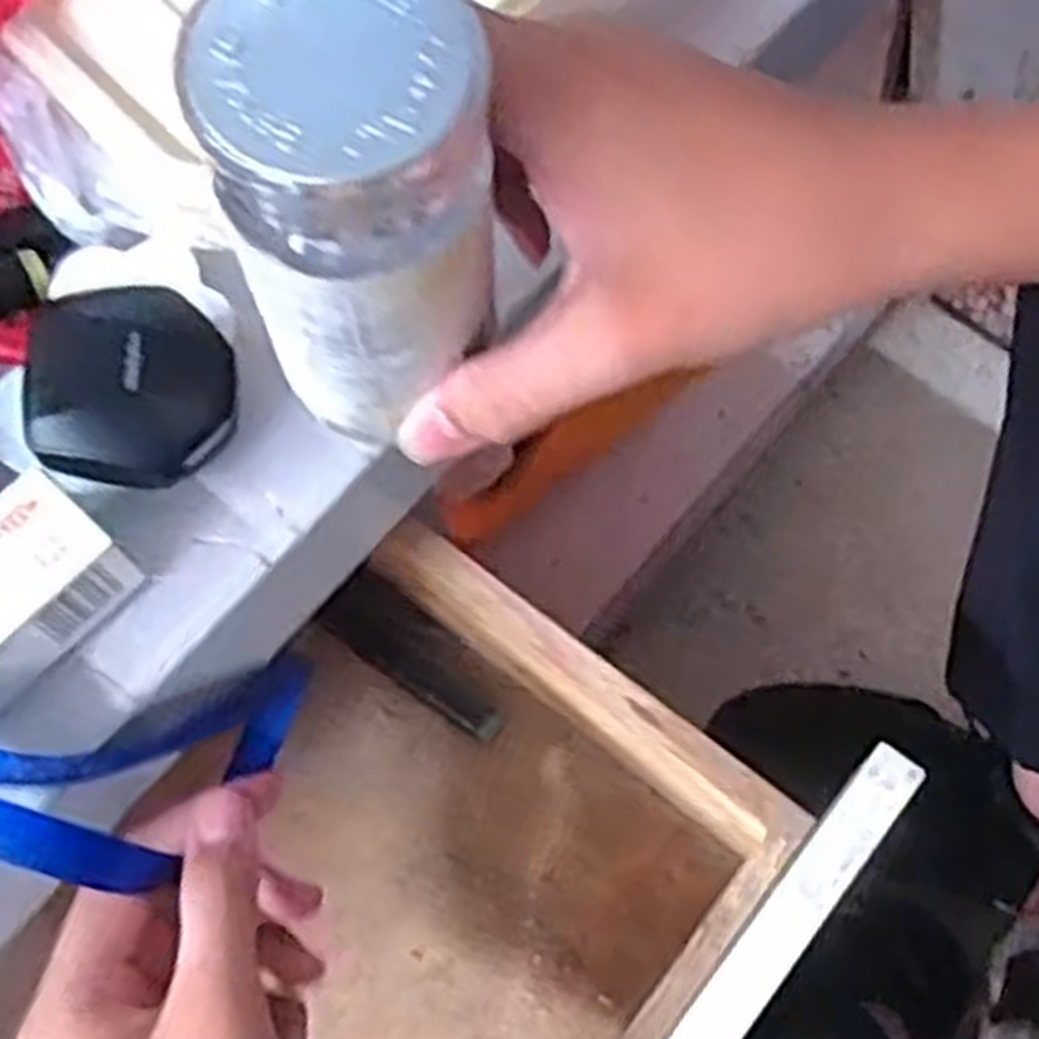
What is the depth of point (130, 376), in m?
0.321
